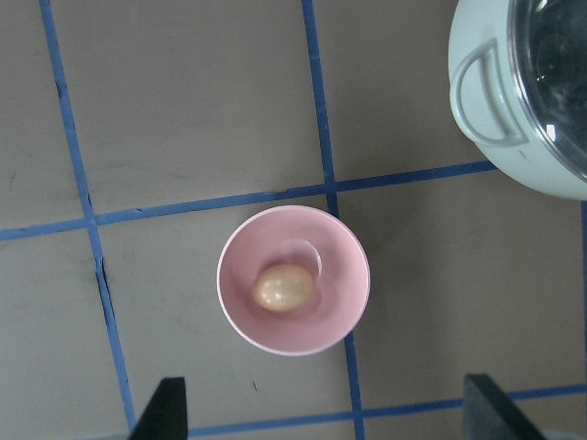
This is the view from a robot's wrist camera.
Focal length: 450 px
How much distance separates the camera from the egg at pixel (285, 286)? 16.5 in
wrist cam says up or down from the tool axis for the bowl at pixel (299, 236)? up
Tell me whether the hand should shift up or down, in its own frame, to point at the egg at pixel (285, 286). down
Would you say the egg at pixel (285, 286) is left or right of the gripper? left
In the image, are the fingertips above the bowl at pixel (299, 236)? no
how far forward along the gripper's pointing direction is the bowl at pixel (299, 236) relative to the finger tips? 11.0 in
